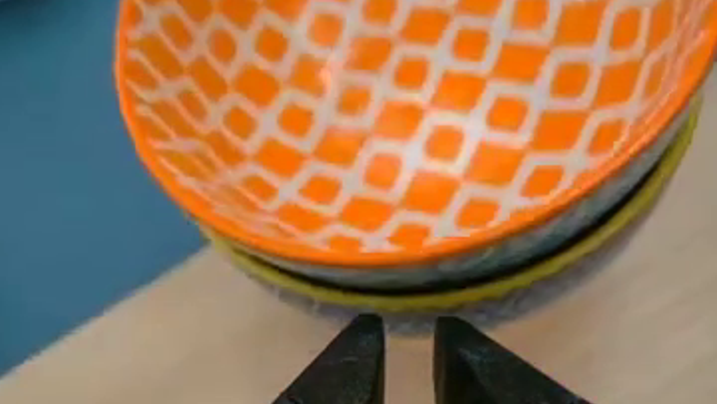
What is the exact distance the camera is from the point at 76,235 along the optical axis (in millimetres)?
325

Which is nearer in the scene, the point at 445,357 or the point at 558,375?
the point at 445,357

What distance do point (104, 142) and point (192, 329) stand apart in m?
0.159

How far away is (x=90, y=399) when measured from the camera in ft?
0.757

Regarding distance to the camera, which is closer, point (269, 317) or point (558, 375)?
point (558, 375)

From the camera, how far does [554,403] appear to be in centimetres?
7.1

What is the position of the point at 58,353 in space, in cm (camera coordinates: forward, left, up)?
(24.2, 11.4, -5.8)

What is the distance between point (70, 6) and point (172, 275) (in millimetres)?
249

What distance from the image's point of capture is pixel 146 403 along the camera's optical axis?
226mm

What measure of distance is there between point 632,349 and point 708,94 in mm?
108

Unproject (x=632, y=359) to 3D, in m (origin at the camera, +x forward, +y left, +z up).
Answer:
(0.206, -0.088, -0.051)

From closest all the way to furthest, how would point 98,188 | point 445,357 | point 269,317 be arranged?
point 445,357
point 269,317
point 98,188

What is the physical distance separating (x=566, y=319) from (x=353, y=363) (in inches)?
5.95

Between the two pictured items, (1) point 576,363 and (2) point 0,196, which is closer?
(1) point 576,363

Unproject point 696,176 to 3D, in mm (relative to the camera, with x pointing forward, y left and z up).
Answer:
(233, -121, 9)

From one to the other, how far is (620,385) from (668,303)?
3.3cm

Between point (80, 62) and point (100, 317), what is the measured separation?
0.655 feet

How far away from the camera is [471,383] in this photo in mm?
79

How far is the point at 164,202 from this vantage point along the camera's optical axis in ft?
1.070

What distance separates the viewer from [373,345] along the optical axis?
0.091m

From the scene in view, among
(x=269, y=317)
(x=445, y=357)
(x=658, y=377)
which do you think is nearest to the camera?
(x=445, y=357)

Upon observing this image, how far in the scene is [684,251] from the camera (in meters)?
0.220

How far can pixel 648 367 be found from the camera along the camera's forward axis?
20.4 cm
